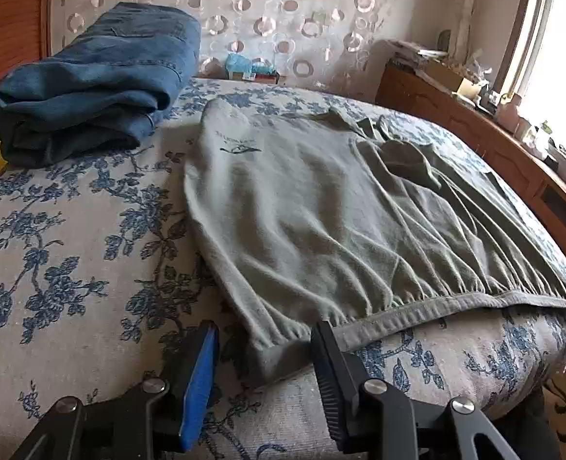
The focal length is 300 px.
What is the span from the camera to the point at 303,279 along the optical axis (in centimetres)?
14.8

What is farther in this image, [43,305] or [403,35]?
[403,35]

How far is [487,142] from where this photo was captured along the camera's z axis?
4.171ft

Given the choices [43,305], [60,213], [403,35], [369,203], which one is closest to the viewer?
[43,305]

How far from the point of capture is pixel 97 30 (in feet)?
0.846

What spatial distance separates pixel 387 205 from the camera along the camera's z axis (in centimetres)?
21.7

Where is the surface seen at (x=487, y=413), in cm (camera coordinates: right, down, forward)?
(12.2, 10.1, 12.0)

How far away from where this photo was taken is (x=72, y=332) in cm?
10.4

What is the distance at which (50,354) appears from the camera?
93mm

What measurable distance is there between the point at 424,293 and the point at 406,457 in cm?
12.7

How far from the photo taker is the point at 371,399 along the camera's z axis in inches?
2.67

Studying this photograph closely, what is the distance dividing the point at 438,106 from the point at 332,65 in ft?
2.565

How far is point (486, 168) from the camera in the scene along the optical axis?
43.5cm

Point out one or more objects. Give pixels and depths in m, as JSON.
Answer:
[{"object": "blue-flowered cushion", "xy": [44, 281], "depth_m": 0.118}]

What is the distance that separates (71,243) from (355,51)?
7.305ft

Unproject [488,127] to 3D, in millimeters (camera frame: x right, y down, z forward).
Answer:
(1087, -569, 1255)

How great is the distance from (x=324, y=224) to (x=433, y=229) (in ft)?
0.329
